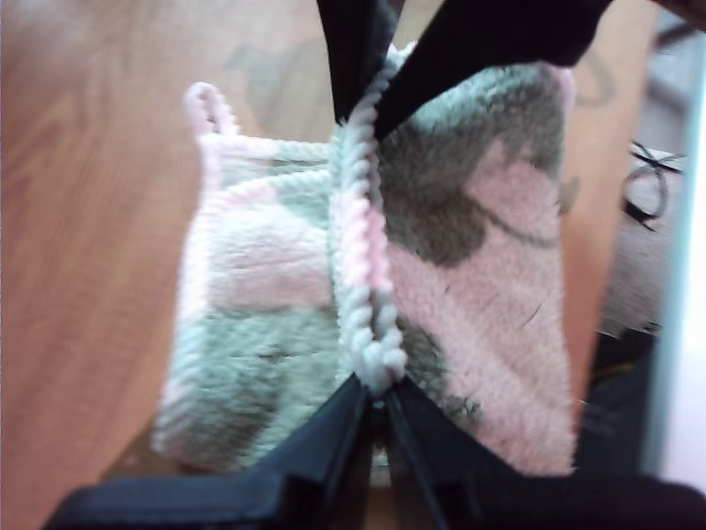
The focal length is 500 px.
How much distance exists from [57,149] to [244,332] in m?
0.157

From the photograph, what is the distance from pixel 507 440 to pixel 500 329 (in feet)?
0.124

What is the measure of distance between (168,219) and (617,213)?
209mm

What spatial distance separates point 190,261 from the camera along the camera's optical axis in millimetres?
219

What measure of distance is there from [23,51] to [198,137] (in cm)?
12.9

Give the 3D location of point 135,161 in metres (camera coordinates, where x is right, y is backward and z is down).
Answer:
(-0.114, -0.254, -0.055)

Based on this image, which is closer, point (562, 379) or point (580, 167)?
point (562, 379)

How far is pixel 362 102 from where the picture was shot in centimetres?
15.2

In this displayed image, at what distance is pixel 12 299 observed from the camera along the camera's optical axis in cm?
23.1

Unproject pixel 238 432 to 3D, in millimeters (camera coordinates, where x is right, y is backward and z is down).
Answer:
(-45, -185, 59)

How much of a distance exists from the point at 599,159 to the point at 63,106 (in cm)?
27.8

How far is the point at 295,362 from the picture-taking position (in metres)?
0.185

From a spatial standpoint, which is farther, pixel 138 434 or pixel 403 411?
pixel 138 434

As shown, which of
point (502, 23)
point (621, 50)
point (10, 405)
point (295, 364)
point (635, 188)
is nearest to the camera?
point (502, 23)

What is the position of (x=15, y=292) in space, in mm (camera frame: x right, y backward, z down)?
(-159, -232, 10)

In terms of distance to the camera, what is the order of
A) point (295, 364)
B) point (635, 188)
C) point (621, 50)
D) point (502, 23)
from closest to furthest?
point (502, 23) → point (295, 364) → point (621, 50) → point (635, 188)

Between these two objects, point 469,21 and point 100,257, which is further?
point 100,257

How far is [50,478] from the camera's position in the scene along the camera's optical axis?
0.659 feet

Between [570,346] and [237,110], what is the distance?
197 mm

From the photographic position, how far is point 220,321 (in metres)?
0.196

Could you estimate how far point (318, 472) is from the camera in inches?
3.17

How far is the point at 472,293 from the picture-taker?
181 mm

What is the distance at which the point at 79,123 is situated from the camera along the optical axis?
10.45 inches
